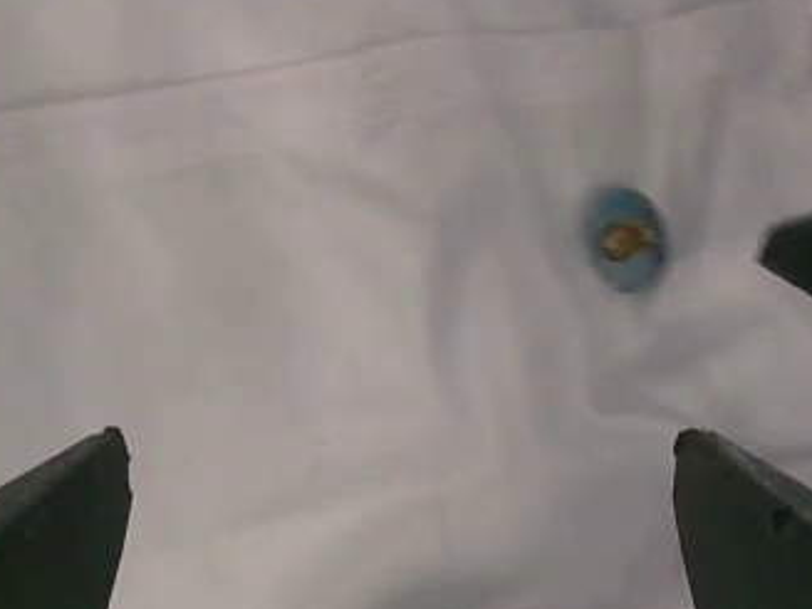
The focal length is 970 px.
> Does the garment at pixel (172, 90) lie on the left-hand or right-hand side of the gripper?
Left, no doubt.
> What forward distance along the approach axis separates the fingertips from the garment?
About 8.0 in.
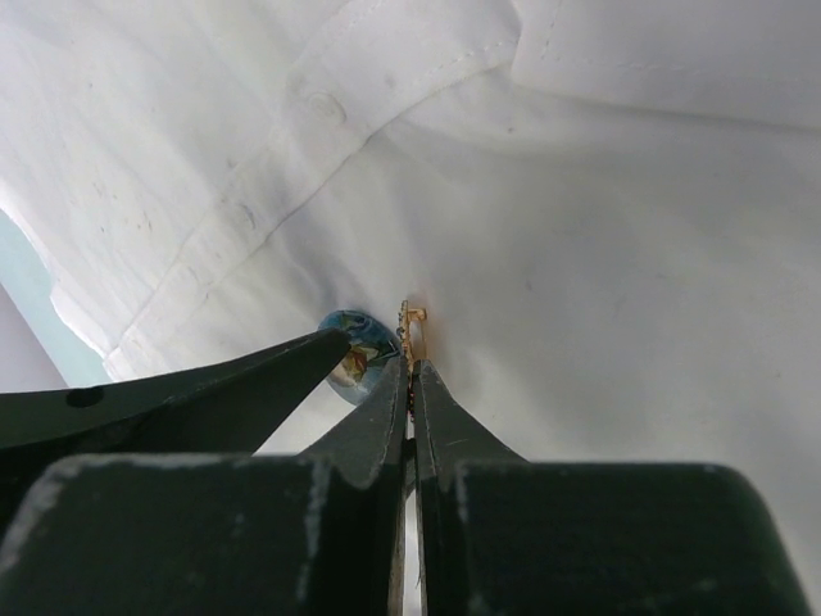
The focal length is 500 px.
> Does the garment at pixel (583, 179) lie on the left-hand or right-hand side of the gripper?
Right, no doubt.
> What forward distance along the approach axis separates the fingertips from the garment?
About 0.5 in.
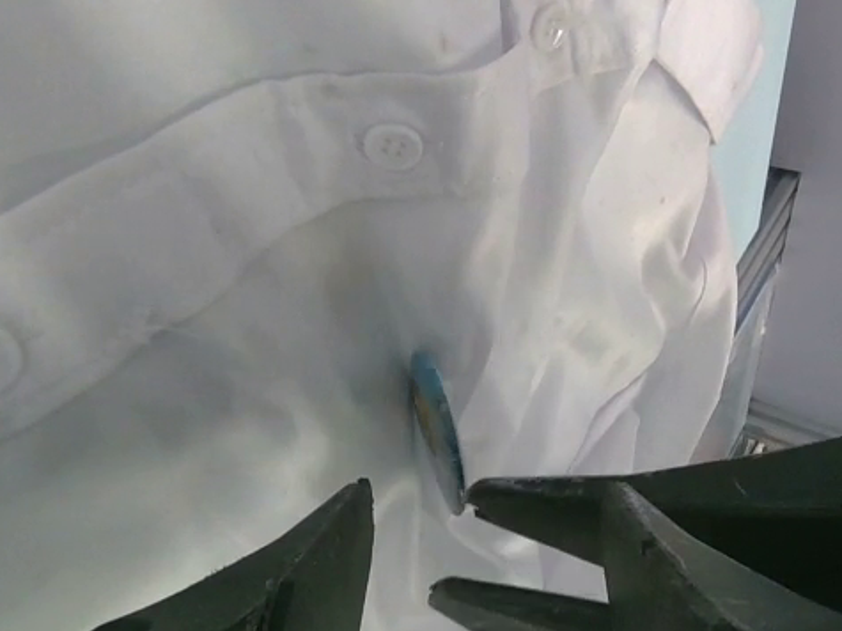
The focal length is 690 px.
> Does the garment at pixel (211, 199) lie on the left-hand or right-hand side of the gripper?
Left, no doubt.
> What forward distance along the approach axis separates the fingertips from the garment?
About 0.8 in.
